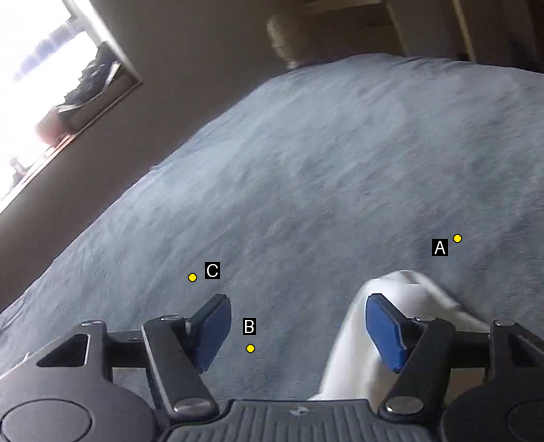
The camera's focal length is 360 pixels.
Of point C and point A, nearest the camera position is point A.
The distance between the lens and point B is 0.296m.
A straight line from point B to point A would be 0.195m long.
